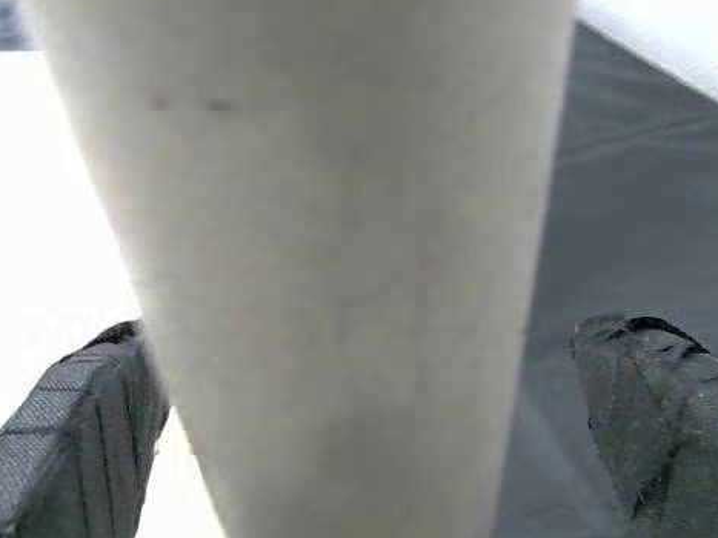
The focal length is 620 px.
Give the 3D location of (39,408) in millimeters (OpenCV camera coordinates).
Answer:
(-37, 16, 69)

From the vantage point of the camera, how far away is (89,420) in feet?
0.23

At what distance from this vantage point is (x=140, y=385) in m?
0.08

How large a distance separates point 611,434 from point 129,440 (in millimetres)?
67

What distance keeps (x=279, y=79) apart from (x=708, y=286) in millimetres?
246

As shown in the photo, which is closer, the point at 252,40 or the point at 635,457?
the point at 252,40

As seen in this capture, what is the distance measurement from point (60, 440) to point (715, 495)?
71 millimetres

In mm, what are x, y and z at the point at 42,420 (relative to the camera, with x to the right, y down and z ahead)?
(-36, 17, 67)

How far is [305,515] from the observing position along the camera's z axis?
73mm

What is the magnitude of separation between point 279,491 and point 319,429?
0.043ft

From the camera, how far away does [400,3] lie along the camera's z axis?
0.150ft

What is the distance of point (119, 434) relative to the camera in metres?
0.07

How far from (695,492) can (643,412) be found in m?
0.01

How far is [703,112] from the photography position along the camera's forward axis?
1.157 feet

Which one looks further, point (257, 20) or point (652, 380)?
point (652, 380)

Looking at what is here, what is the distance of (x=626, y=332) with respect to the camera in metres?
0.09

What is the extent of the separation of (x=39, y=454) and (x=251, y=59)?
4.7 cm

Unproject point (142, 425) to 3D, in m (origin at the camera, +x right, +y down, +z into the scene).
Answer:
(-0.030, 0.021, 0.082)

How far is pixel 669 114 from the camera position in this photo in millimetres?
352

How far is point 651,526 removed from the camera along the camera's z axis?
0.08 meters

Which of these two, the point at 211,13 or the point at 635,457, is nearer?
the point at 211,13
